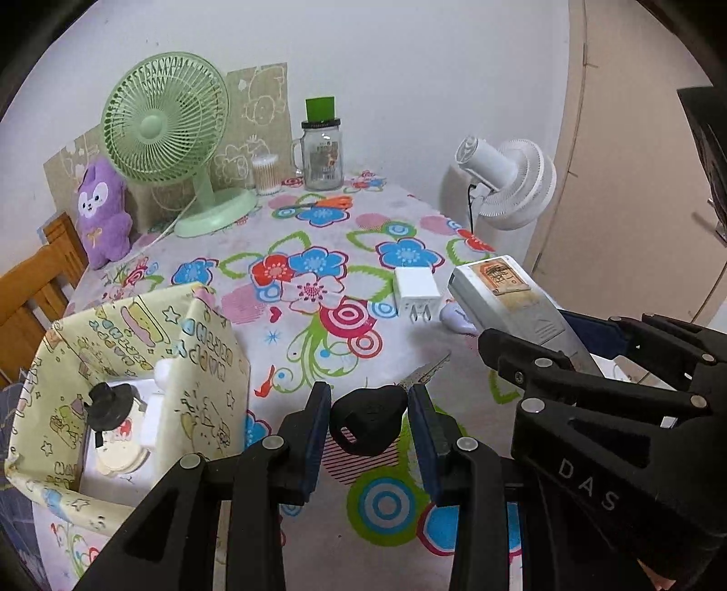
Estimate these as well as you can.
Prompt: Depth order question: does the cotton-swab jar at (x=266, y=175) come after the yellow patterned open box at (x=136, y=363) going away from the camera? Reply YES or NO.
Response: YES.

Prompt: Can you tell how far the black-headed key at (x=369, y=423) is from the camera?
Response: 110 millimeters.

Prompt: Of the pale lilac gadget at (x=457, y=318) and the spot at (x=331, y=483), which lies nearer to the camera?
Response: The spot at (x=331, y=483).

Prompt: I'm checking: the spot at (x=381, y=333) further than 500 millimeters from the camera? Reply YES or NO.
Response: NO.

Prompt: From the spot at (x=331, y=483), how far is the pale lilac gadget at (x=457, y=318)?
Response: 178 millimeters.

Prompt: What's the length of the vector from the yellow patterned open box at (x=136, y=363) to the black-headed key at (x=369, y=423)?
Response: 211 millimeters.

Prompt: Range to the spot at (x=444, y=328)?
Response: 254 millimeters.

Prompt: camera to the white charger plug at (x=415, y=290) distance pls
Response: 254 millimeters.

